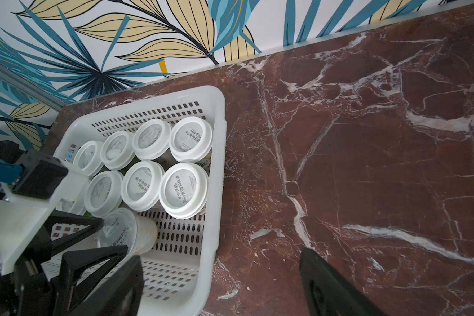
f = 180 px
### Determine if the end effector, advanced 21 centimetres along its pointing direction, would still be short of the yogurt cup at [184, 184].
No.

### What planar move lines the claw up with the basket at [178, 261], no forward motion? In centimeters, please. Round it.
7 to the left and 17 down

### distance left right from fingers to the yogurt cup at [184, 184]? In centimeters, please. Round it.
5 to the left

